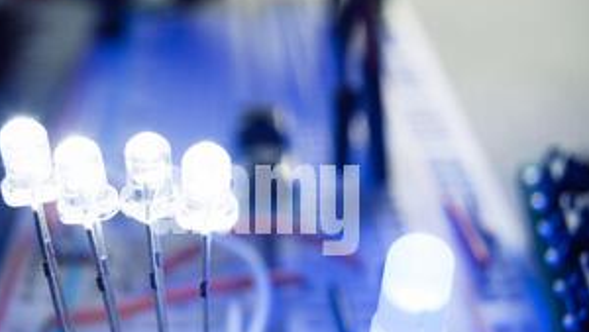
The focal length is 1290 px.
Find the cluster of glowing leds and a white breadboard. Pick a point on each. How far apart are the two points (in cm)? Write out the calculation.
Cluster of glowing leds: at (138, 189), depth ≈ 9.4 cm
White breadboard: at (301, 331), depth ≈ 11.7 cm
Difference across the image ≈ 1.8 cm
Depth difference = 11.7 - 9.4 = 2.3 cm
Distance = √(difference across the image² + depth difference²) = √(1.8² + 2.3²) = 2.9 cm
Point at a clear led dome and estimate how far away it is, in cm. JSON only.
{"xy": [415, 299], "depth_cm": 9.6}
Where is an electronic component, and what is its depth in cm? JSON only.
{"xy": [34, 195], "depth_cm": 9.5}
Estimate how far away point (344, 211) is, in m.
0.13
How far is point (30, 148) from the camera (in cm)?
9.4
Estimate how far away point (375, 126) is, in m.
0.13
